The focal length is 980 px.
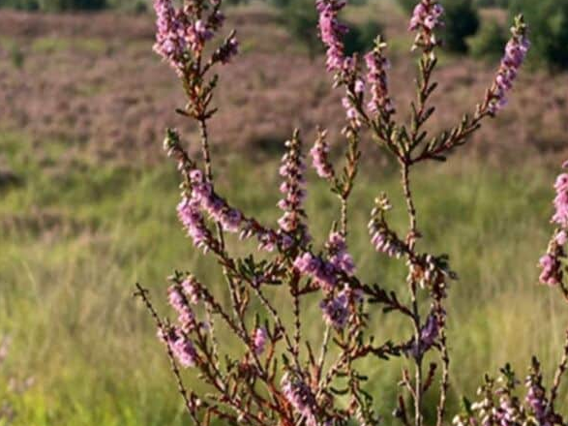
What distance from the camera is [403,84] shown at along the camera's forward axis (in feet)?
87.7

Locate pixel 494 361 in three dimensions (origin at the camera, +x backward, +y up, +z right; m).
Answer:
(-5.78, -0.89, 1.26)

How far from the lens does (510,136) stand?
18727 millimetres

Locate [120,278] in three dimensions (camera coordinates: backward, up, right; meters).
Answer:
(-7.43, -0.49, -1.23)

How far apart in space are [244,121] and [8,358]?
46.7ft

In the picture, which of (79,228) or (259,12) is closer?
(79,228)

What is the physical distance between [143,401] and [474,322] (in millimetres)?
2555

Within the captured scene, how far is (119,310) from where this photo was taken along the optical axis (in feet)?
21.4

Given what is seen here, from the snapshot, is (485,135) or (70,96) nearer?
(485,135)

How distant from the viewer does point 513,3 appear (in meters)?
36.6

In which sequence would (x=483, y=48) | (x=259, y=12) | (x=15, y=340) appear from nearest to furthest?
(x=15, y=340)
(x=483, y=48)
(x=259, y=12)

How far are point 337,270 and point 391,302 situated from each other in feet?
0.33

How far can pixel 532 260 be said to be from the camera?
8959 millimetres

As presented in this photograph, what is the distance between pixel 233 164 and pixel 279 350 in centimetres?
1121

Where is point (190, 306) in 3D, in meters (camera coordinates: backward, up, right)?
(-1.85, -0.18, -0.18)

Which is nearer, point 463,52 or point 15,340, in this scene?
point 15,340

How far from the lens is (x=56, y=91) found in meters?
27.2

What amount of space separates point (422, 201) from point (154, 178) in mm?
4569

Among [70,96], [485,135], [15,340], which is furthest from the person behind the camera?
[70,96]

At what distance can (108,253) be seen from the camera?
9.84 metres

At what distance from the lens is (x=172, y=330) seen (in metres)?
1.85

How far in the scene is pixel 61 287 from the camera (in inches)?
279

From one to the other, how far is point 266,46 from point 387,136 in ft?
125
